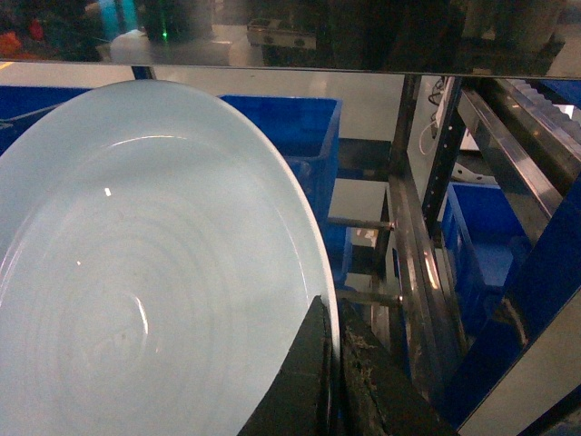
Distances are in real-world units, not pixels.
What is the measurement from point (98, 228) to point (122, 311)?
37 millimetres

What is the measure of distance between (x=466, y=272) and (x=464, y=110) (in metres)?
0.424

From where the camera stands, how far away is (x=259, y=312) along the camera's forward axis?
0.116m

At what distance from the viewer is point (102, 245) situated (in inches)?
5.84

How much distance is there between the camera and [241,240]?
0.122m

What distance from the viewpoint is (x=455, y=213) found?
1.068m

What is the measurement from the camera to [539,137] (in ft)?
1.664

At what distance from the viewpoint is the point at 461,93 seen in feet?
2.609

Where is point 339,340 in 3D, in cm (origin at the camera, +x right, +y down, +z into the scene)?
(1.0, 2.6, 8.4)

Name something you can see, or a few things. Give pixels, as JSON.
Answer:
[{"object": "blue tray", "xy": [289, 127]}]

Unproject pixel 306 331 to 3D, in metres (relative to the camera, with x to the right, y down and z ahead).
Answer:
(0.002, 0.024, 0.082)

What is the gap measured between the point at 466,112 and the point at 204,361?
2.595 feet

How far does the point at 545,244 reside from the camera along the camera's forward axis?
0.582 feet

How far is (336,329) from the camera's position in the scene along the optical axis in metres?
0.085

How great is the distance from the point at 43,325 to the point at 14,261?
1.24 inches

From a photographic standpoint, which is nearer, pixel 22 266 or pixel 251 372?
pixel 251 372

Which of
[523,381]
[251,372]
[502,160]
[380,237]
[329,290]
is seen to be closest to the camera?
[329,290]

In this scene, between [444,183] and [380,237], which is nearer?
[444,183]
